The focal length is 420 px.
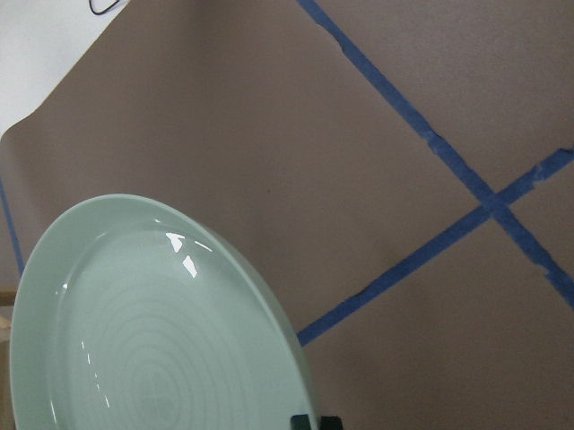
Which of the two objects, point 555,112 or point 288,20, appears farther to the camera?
point 288,20

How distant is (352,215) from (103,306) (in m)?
0.168

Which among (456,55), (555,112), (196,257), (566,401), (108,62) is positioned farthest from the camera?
(108,62)

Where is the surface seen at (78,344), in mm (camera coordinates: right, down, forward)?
(-118, 72, 235)

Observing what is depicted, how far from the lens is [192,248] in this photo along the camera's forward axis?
202 mm

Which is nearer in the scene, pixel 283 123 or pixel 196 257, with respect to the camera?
pixel 196 257

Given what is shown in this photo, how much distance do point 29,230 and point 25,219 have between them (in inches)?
0.67

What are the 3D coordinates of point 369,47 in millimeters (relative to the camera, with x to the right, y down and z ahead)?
(61, -125, 307)

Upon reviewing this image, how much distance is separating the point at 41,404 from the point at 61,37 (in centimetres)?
65.4

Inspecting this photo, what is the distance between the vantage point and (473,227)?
255 mm

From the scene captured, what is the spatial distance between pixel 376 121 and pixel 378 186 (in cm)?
4.8

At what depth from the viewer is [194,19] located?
398 mm

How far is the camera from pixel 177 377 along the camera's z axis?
20.2 cm

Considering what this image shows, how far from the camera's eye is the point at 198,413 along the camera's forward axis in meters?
0.197

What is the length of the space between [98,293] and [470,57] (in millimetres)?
270

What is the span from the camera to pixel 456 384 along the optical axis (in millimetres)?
246

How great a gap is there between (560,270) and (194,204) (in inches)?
10.65

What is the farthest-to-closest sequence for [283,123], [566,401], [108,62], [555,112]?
[108,62], [283,123], [555,112], [566,401]

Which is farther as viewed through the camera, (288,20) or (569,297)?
(288,20)

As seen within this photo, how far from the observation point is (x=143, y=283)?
21.2 centimetres

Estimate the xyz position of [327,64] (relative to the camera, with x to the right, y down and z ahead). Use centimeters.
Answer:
(3.2, -11.8, 32.1)

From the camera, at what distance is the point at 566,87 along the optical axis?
0.798 ft

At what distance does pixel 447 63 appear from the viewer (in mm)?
278
